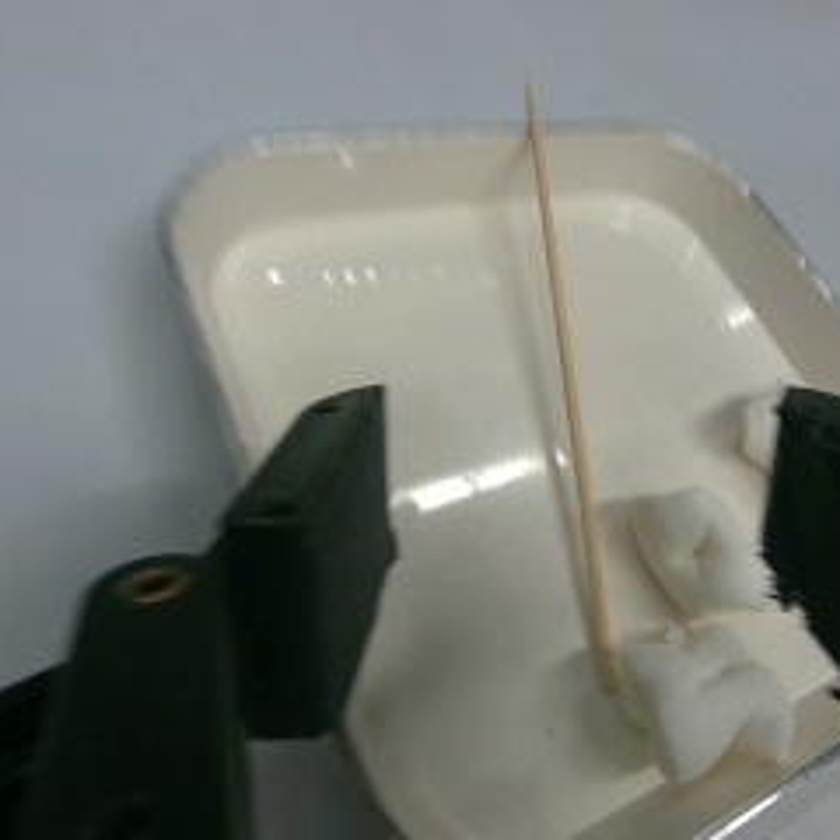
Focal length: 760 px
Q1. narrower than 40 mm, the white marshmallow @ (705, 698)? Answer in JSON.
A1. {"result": true}

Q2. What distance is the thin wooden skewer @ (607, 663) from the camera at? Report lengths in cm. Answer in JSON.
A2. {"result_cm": 13.7}

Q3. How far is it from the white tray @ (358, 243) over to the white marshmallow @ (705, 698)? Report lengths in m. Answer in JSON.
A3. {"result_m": 0.120}

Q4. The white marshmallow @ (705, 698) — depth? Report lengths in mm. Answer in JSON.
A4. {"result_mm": 121}

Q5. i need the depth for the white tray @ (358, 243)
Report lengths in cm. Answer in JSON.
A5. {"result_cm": 17.4}

